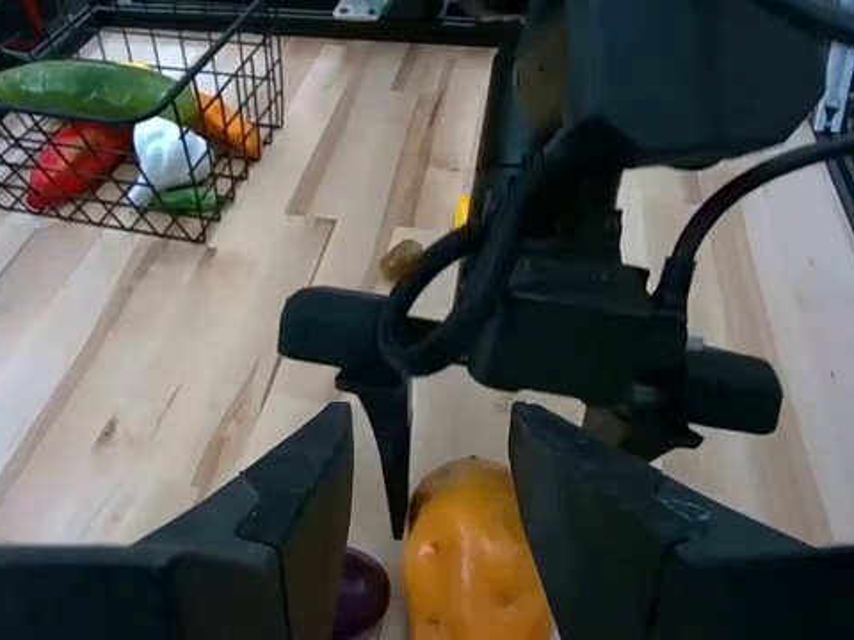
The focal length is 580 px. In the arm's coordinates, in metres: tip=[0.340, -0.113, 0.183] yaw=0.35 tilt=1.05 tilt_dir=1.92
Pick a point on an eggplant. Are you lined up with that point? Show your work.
Eggplant: at (365, 587)
Where the gripper would land, going straight down: (409, 621)
Offset right in the picture ≈ -0.018 m
Offset up in the picture ≈ 0.015 m
Picture right, in the arm's axes = (cos(yaw), sin(yaw)) = (cos(0.35), sin(0.35)) = (0.939, 0.343)
Picture up, in the arm's axes = (-sin(yaw), cos(yaw)) = (-0.343, 0.939)
Move = offset right × picture right + offset up × picture up = -0.018 × (0.939, 0.343) + 0.015 × (-0.343, 0.939) = (-0.022, 0.008) m
Target = tip + move = (0.340, -0.113) + (-0.022, 0.008) = (0.318, -0.105) m
Length of the move = √((-0.022)² + 0.008²) = 0.023 m
Lined up (within 0.02 m)? 0.023 ≥ 0.02, so no
